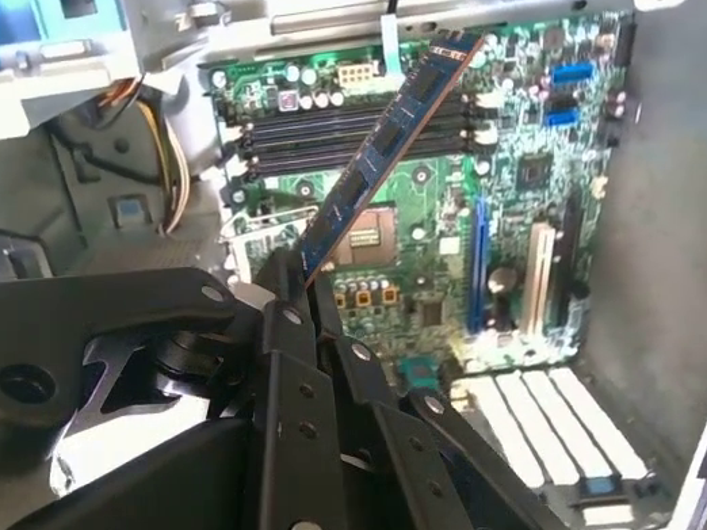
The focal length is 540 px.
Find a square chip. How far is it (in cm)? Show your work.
Location: (535, 167)
Endpoints: (516, 172), (550, 172)
Span in pixels = 550 - 516 = 34 px
True span ≈ 2.2 cm
Depth = focal length × true span / span in pixels = 540 × 2.2 / 34 = 34.9 cm
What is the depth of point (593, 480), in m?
0.307
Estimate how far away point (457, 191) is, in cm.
34.8
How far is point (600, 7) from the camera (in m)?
0.303
